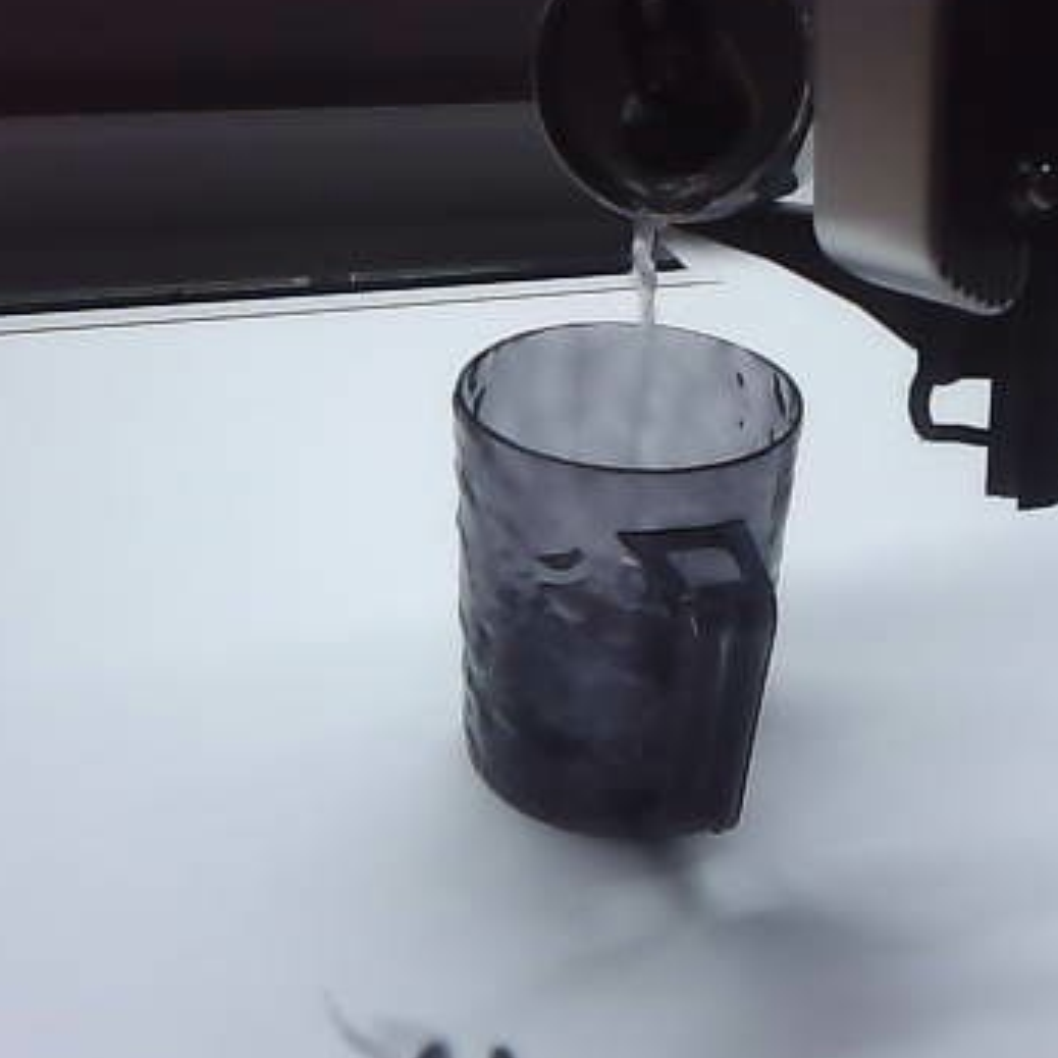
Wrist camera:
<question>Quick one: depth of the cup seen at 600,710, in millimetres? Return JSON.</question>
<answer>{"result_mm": 302}</answer>
